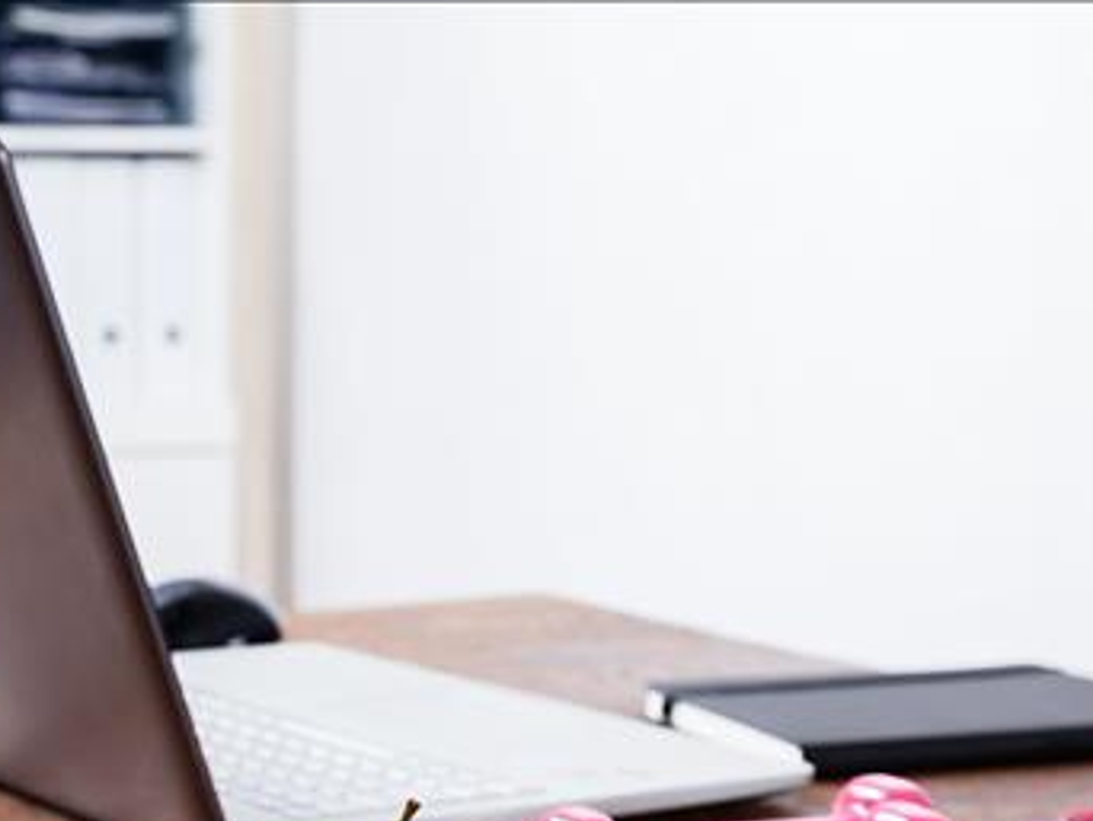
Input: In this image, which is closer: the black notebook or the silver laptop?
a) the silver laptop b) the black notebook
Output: a)
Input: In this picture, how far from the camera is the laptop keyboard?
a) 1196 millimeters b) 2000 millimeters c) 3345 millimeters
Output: a)
